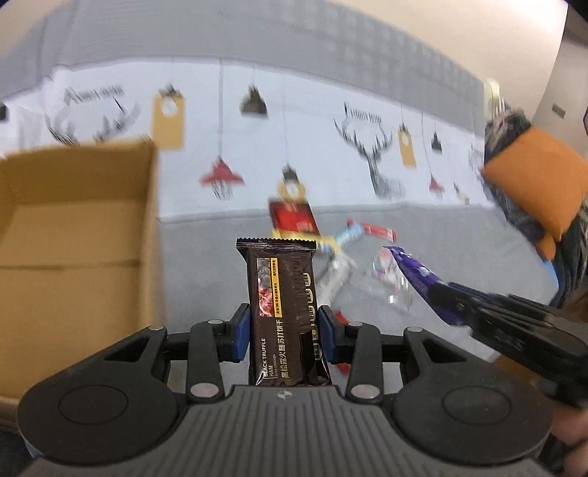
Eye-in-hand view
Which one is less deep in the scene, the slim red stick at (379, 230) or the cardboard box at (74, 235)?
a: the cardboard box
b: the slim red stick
a
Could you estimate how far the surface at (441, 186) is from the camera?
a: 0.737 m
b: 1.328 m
a
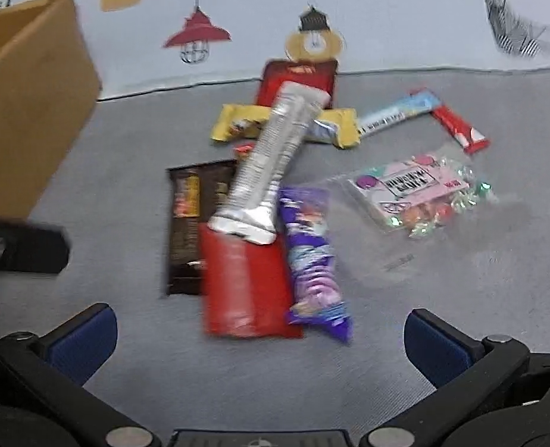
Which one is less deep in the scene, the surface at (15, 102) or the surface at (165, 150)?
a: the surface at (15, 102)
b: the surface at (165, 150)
a
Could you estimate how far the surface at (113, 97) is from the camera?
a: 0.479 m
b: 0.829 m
a
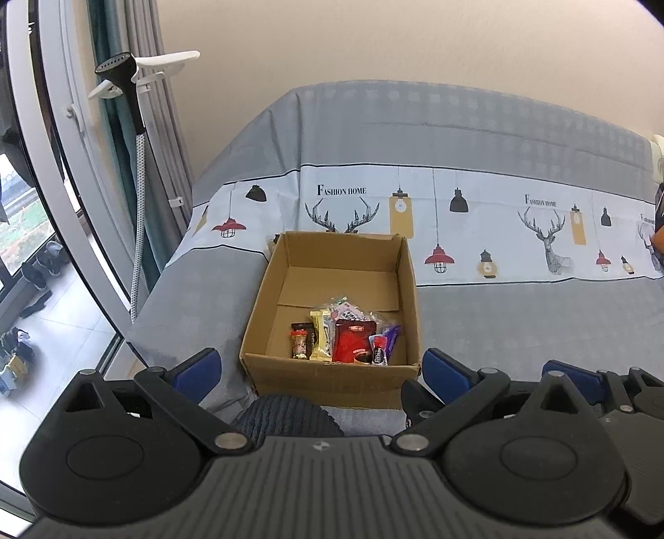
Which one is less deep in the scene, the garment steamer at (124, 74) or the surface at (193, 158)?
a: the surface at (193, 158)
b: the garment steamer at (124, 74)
b
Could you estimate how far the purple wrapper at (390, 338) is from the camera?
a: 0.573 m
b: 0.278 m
a
